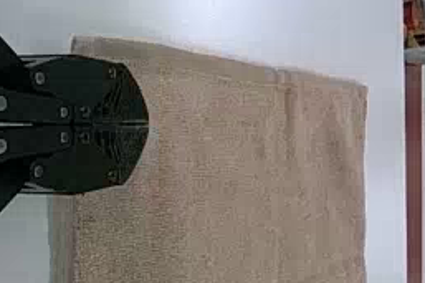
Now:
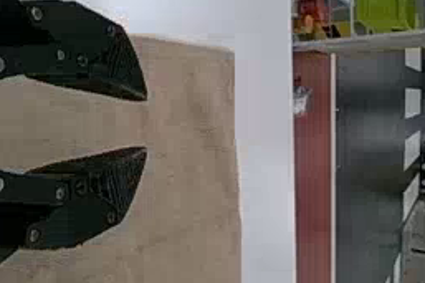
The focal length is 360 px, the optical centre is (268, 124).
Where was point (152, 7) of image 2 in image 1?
[262, 2]
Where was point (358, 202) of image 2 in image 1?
out of view
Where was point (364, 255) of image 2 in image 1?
out of view
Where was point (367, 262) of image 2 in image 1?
out of view
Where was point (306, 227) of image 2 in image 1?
hidden
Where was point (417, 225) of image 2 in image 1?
out of view
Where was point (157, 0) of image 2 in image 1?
out of view
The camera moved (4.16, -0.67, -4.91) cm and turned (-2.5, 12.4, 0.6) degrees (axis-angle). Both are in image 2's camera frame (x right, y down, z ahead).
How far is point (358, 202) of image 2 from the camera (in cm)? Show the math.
Match in image 1: out of view, so can't triangulate
Estimated depth ≈ 392.2 cm
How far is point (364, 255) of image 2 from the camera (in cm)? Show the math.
Match in image 1: out of view, so can't triangulate
Estimated depth ≈ 420.9 cm
